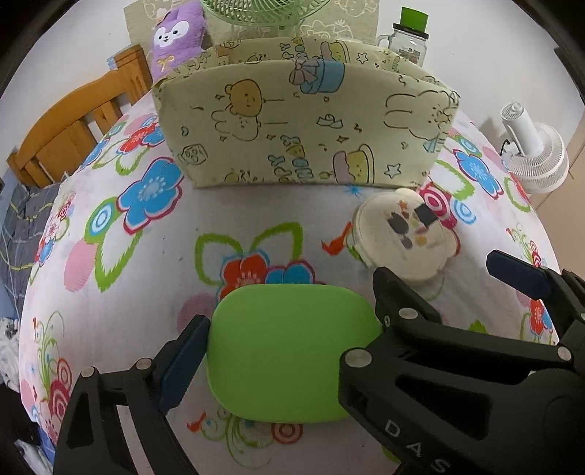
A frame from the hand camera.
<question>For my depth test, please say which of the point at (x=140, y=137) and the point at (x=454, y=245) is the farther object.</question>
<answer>the point at (x=140, y=137)</answer>
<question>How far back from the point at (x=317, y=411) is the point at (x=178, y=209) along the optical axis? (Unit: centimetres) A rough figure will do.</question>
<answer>approximately 7 centimetres</answer>
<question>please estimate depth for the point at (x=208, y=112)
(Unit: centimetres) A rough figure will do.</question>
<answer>approximately 11 centimetres</answer>
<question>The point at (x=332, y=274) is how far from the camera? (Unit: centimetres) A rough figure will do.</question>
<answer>approximately 14 centimetres</answer>
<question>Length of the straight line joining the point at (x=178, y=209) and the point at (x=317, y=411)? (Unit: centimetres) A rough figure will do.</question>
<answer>approximately 17 centimetres</answer>
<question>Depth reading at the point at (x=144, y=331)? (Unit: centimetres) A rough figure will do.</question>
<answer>approximately 12 centimetres</answer>
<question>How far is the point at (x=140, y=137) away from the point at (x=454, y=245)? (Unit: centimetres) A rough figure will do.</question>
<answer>approximately 39 centimetres</answer>
